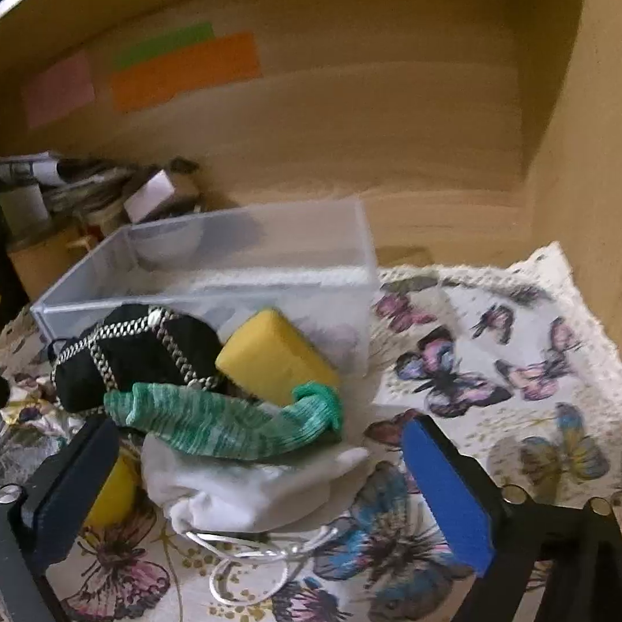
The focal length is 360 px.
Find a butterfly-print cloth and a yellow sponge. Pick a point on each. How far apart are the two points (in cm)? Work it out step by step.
Butterfly-print cloth: at (520, 377), depth ≈ 19.2 cm
Yellow sponge: at (267, 355), depth ≈ 18.4 cm
Gap in the image plane ≈ 17.3 cm
Depth gap = 19.2 − 18.4 = 0.8 cm
Distance = √(gap in the image plane² + depth gap²) = √(17.3² + 0.8²) = 17.3 cm
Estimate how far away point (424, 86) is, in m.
0.31
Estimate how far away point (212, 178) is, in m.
0.44
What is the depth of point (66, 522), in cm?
6.8
